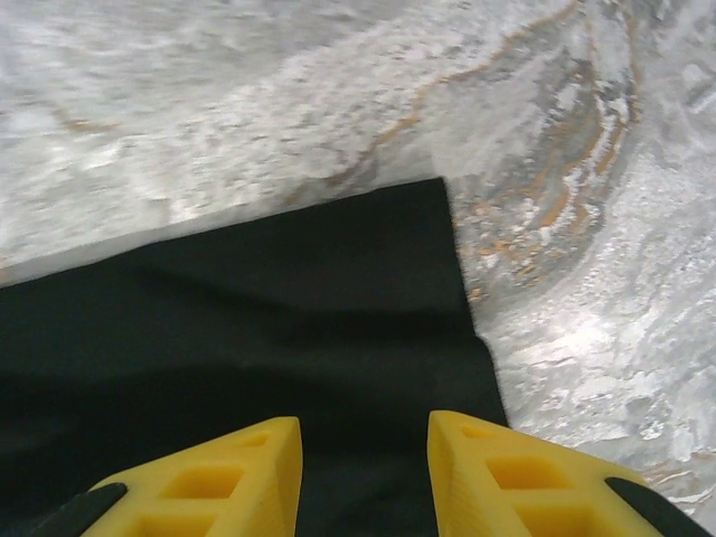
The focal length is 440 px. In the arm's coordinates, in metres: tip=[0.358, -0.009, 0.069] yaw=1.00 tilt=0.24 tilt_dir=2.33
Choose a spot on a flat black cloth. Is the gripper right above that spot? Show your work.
Flat black cloth: pixel (280, 302)
Spot straight below the gripper: (355, 356)
Offset right in the image ≈ -0.023 m
Offset up in the image ≈ 0.017 m
Image right, in the arm's axes = (cos(yaw), sin(yaw)) = (cos(1.00), sin(1.00)) = (0.540, 0.841)
Image up, in the arm's axes = (-sin(yaw), cos(yaw)) = (-0.841, 0.540)
Move = offset right * image right + offset up * image up = -0.023 * (0.540, 0.841) + 0.017 * (-0.841, 0.540) = (-0.027, -0.010) m
Target = tip + move = (0.358, -0.009) + (-0.027, -0.010) = (0.331, -0.019) m
Distance to move = sqrt((-0.027)^2 + (-0.010)^2) = 0.029 m
Lined up (within 0.02 m)? 0.029 >= 0.02, so no
